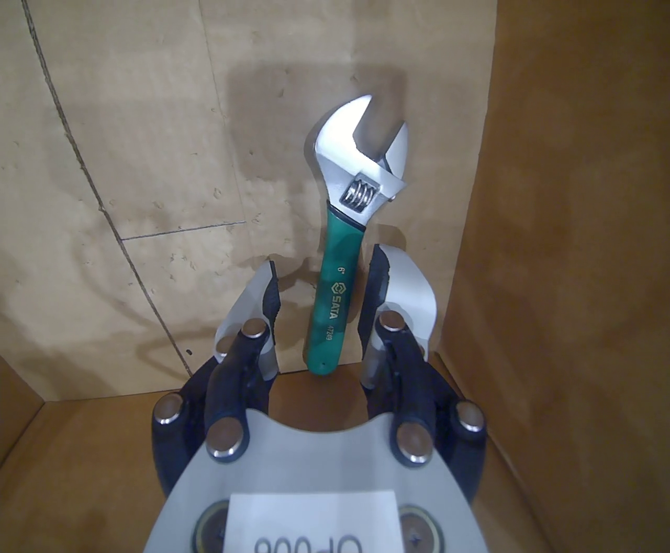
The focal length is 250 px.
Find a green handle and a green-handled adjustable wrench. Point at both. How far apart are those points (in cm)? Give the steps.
Green handle: at (343, 236), depth ≈ 11.8 cm
Green-handled adjustable wrench: at (359, 183), depth ≈ 10.7 cm
Offset in the image plane ≈ 2.3 cm
Depth offset = 11.8 - 10.7 = 1.1 cm
Distance = √(offset in the image plane² + depth offset²) = √(2.3² + 1.1²) = 2.5 cm
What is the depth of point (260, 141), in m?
0.104
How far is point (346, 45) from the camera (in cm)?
9.1
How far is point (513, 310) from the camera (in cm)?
10.6
